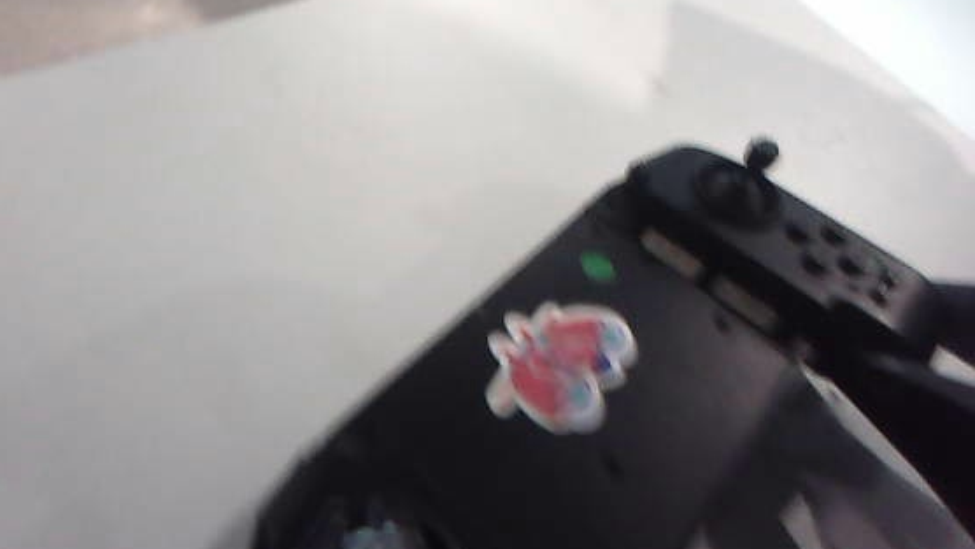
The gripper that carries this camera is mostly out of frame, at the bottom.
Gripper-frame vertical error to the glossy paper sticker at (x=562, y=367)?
down 6.6 centimeters

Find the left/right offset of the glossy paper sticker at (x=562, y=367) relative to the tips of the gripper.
right 4.5 centimeters

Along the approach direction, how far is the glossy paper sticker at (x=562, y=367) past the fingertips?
10.8 centimeters

